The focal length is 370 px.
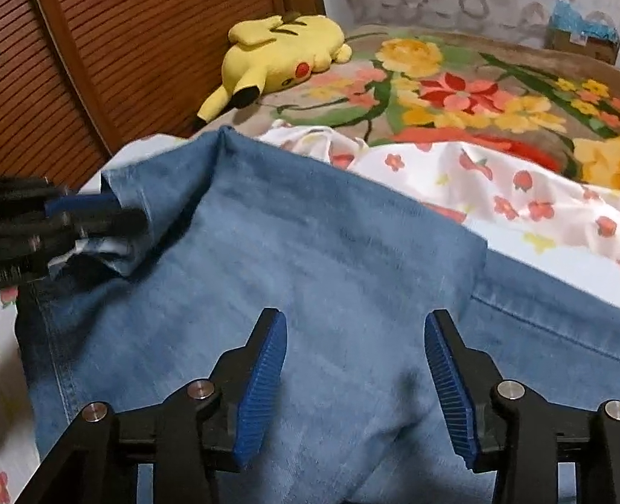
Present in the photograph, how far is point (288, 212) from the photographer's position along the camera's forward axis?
0.717ft

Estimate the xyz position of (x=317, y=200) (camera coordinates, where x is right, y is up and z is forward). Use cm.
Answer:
(0.4, 2.9, 21.2)

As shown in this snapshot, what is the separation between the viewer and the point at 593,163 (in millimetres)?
563

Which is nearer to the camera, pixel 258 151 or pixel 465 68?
pixel 258 151

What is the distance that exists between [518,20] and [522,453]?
179.3 centimetres

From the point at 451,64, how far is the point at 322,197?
2.962ft

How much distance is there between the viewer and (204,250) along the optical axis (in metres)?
0.215

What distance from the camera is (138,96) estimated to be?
0.713 m

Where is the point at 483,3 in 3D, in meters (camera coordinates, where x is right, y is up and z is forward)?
(0.747, 1.100, 1.273)

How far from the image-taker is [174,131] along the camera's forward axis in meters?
0.825

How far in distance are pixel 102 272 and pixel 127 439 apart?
0.148 m

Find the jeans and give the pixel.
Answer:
[328,247]

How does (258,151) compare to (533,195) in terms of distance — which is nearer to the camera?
(258,151)

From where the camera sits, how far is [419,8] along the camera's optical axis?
1.473 m

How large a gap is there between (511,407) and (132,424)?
8.9 cm

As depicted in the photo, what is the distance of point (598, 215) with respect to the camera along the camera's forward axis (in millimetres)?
413

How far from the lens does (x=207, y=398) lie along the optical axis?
82mm

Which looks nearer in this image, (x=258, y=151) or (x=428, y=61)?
(x=258, y=151)
